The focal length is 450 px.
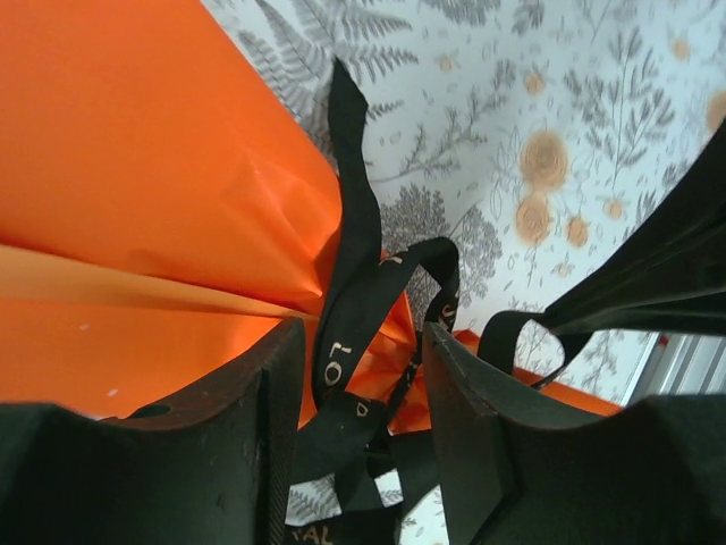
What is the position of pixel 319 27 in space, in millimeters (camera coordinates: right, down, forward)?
(-22, -140, 252)

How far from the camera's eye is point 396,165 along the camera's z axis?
0.882 feet

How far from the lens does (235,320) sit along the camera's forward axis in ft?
0.655

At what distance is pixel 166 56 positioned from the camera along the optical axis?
7.04 inches

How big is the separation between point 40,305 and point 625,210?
0.361 metres

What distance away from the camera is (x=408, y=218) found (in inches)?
10.71

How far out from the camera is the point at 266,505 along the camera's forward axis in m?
0.096

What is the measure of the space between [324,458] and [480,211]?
181 millimetres

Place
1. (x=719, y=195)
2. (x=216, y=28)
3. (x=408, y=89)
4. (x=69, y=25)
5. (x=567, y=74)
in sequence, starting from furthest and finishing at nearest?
1. (x=567, y=74)
2. (x=408, y=89)
3. (x=216, y=28)
4. (x=69, y=25)
5. (x=719, y=195)

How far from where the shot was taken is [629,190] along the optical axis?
0.325 meters

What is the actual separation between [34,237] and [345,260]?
0.126 m

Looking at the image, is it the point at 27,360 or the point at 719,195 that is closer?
the point at 719,195

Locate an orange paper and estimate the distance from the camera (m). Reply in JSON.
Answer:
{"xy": [136, 148], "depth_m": 0.173}

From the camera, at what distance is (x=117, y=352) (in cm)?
18.0

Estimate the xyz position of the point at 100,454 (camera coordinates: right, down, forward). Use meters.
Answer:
(-0.025, 0.018, 0.043)

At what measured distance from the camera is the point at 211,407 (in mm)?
77

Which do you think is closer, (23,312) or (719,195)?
(719,195)

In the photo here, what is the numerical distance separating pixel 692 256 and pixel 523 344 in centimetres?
16.1
